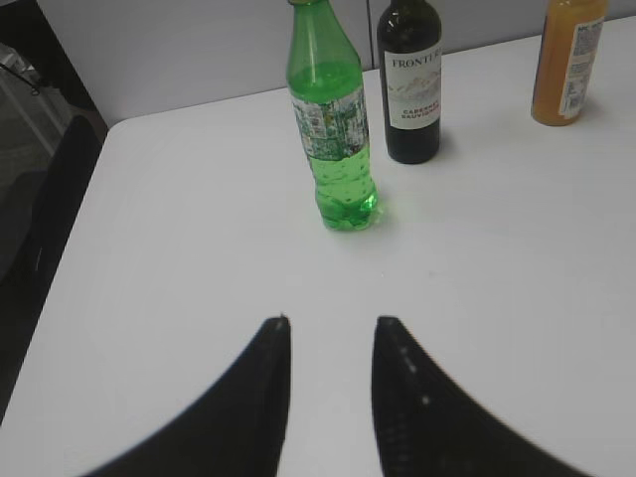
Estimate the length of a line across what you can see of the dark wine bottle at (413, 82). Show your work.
True span ≈ 5.9 cm
Opposite edges: (381, 82), (440, 82)
Apparent span = 440 - 381 = 59 px
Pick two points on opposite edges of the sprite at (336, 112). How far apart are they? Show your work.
True span ≈ 6.0 cm
Opposite edges: (295, 118), (366, 109)
Apparent span = sqrt((366 - 295)^2 + (118 - 109)^2) = 72 px
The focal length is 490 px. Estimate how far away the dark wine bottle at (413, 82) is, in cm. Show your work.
Depth = focal length * true span / apparent span = 490 * 5.9 / 59 = 49.0 cm
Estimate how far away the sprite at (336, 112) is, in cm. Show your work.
Depth = focal length * true span / apparent span = 490 * 6.0 / 72 = 40.8 cm
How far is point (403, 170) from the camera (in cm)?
55.8
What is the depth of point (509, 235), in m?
0.47
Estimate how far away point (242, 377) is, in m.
0.09
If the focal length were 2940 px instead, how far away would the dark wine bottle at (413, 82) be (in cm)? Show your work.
Depth = focal length * true span / apparent span = 2940 * 5.9 / 59 = 294.0 cm
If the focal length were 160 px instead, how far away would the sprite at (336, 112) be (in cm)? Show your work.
Depth = focal length * true span / apparent span = 160 * 6.0 / 72 = 13.3 cm
